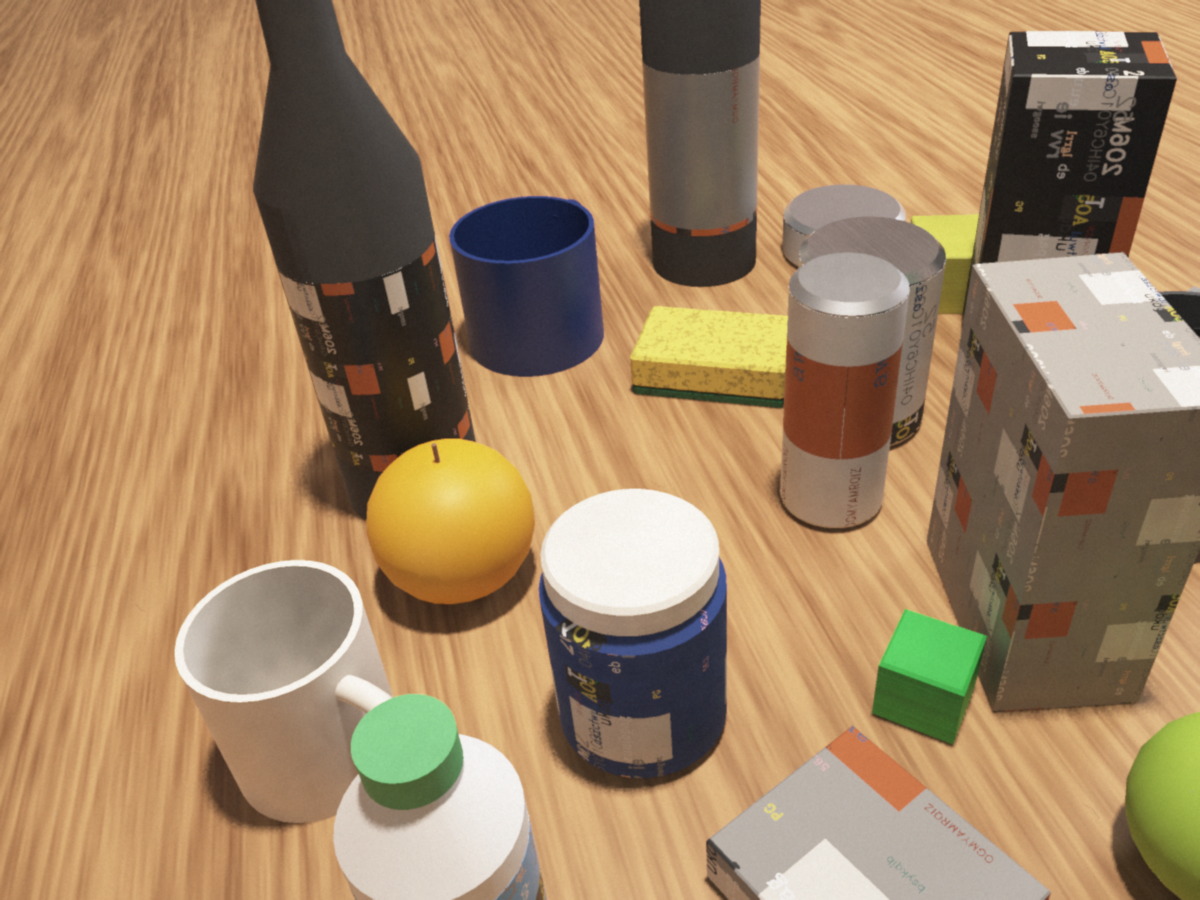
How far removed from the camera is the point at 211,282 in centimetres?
79.0

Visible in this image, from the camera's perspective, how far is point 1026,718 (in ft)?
1.407

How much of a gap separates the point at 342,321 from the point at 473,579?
0.133m

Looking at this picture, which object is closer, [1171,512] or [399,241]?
[1171,512]

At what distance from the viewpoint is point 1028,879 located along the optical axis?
349 millimetres

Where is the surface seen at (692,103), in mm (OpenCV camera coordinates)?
(58, -218, 644)

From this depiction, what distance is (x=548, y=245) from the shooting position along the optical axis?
69.2 cm

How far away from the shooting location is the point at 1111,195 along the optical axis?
52.8 centimetres

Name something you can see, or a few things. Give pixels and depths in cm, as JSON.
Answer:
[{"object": "jar", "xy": [636, 631], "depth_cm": 36.3}, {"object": "box", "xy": [1072, 144], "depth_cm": 51.8}]

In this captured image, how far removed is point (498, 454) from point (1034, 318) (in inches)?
9.65

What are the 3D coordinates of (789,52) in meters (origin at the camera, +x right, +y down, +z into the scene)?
(0.203, -0.426, 1.095)

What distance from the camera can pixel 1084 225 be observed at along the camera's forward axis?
54.1 centimetres

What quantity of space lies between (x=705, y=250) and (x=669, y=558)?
380 mm

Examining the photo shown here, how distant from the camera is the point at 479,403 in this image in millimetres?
637

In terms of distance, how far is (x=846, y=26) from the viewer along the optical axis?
1.148 m

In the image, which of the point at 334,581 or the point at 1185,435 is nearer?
the point at 1185,435

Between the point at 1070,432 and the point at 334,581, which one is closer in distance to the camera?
the point at 1070,432

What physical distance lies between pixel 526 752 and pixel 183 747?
6.04 inches
